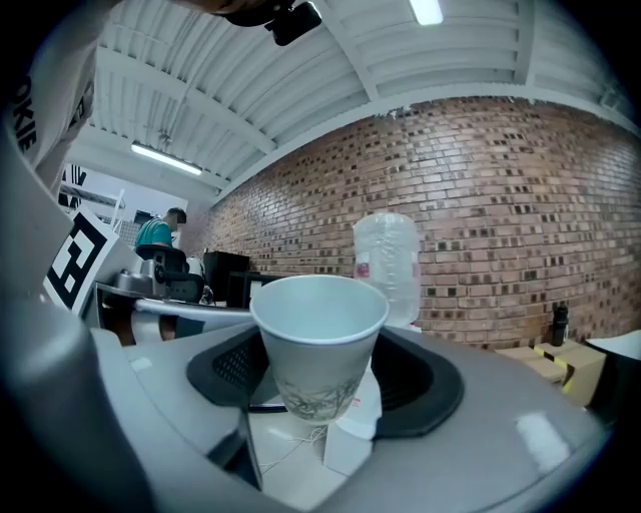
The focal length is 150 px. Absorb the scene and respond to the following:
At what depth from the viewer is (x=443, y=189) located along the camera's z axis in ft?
2.263

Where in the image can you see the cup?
(318, 336)

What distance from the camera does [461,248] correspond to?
614mm

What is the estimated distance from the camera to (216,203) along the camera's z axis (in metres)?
2.662

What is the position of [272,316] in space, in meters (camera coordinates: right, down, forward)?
(-0.028, 0.036, 0.082)

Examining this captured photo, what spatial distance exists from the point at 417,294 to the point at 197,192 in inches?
150.37

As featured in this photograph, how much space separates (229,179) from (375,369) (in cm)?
346.6

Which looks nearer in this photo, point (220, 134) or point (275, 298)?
point (275, 298)

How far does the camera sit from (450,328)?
583 millimetres

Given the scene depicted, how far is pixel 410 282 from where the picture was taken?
1.516 feet

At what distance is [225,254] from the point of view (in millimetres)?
1305

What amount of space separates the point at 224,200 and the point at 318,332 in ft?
10.048

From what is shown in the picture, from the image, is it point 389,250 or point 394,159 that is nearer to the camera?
point 389,250

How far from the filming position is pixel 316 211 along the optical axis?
1157mm

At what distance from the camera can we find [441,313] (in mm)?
625

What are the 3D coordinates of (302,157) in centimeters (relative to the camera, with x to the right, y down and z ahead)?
(-19.1, -97.8, 137.2)

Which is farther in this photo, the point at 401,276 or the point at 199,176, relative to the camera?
the point at 199,176

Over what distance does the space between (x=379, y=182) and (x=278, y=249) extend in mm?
975
